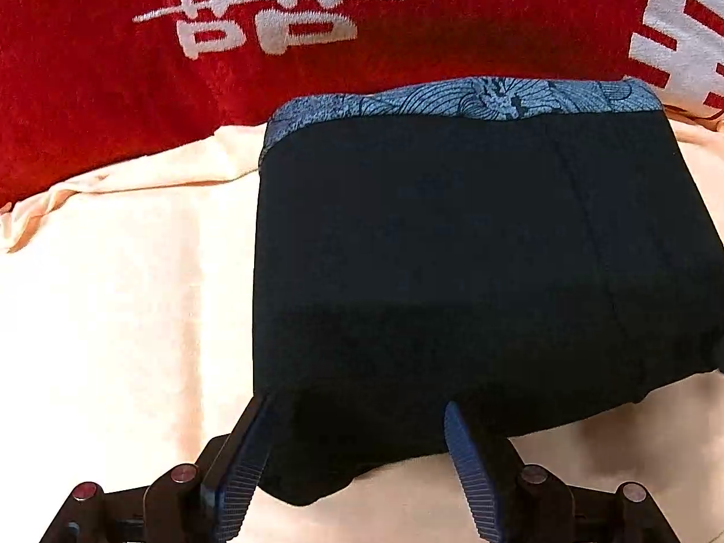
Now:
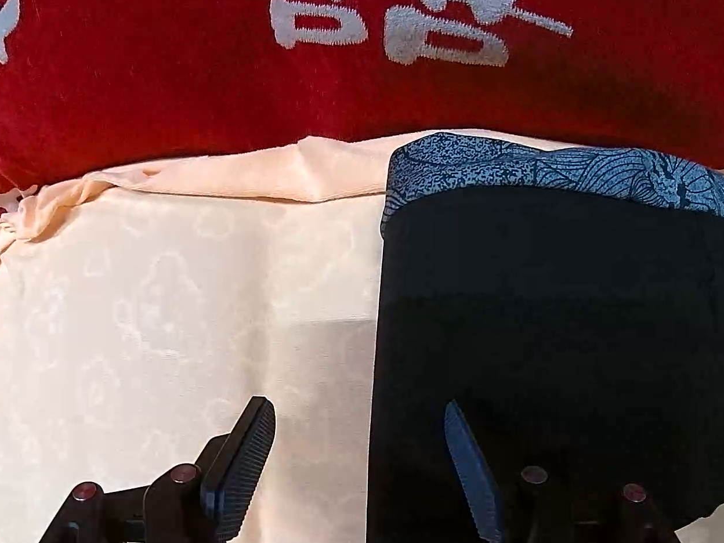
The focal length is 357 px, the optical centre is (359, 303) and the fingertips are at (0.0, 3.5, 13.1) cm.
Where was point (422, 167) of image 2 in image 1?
[279, 124]
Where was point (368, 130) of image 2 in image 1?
[266, 113]
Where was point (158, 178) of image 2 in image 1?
[108, 180]
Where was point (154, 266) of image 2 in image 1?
[110, 257]
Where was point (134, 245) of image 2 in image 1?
[94, 240]
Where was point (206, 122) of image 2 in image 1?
[141, 128]
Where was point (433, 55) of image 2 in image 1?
[297, 42]
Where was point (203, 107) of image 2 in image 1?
[137, 116]
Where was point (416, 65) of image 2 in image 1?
[288, 53]
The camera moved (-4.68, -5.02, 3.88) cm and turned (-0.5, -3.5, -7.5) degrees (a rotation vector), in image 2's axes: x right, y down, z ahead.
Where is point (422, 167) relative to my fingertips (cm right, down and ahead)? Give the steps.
Same point in image 1: (279, 124)
Lens distortion: too large to triangulate
Estimated depth ~ 14.9 cm
Right of the camera ~ 2.8 cm
Down from the camera ~ -6.1 cm
Offset = (right, down, depth) - fingertips = (2.8, -6.1, 14.9) - (0.0, 3.5, 13.1) = (2.8, -9.6, 1.8) cm
Would closing now pinch that exact spot? no
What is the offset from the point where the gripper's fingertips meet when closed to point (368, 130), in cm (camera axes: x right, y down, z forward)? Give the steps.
Same point in image 1: (266, 113)
Lens distortion: too large to triangulate
Estimated depth ~ 22.7 cm
Right of the camera ~ 0.7 cm
Down from the camera ~ -12.1 cm
Offset = (right, down, depth) - fingertips = (0.7, -12.1, 22.7) - (0.0, 3.5, 13.1) = (0.7, -15.6, 9.6) cm
Would closing now pinch that exact spot? no
